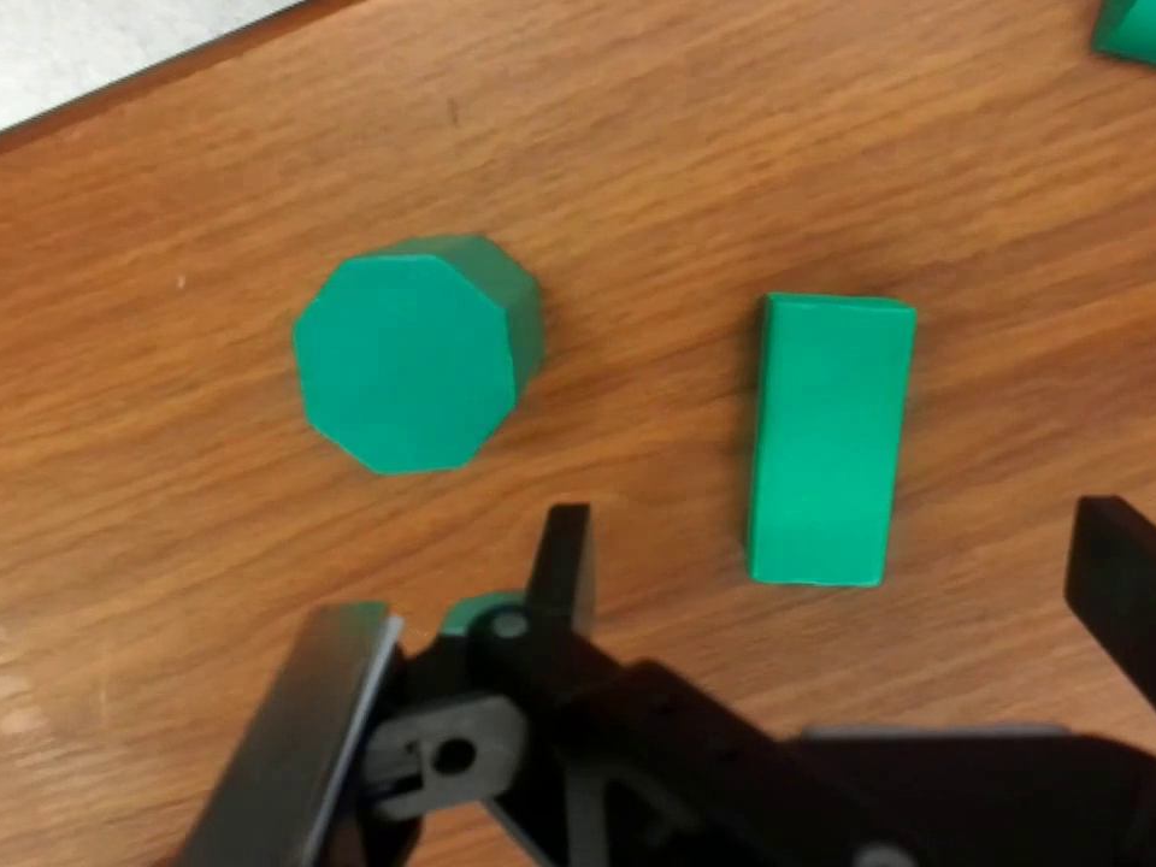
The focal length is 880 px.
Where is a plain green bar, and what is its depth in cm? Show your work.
Location: (838, 338)
Edge pixels: (819, 584), (842, 296)
Span in pixels = sqrt((842 - 819)**2 + (584 - 296)**2) = 289 px
Actual span ~ 6.4 cm
Depth = focal length * actual span / span in pixels = 880 * 6.4 / 289 = 19.5 cm
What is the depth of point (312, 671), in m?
0.102
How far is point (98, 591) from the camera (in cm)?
21.6
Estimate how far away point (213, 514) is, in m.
0.210
